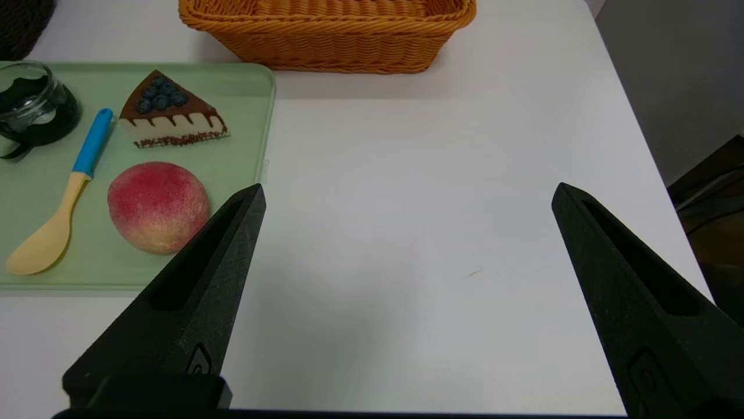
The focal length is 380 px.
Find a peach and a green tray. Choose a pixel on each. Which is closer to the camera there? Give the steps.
Peach: at (158, 201), depth ≈ 28.5 cm
Green tray: at (102, 263), depth ≈ 32.8 cm
Comparison: 28.5 < 32.8
Closer to the camera: peach
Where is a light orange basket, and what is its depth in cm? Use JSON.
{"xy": [383, 36], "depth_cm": 37.2}
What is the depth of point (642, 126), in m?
0.810
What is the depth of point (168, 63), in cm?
43.4
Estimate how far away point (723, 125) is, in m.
0.710
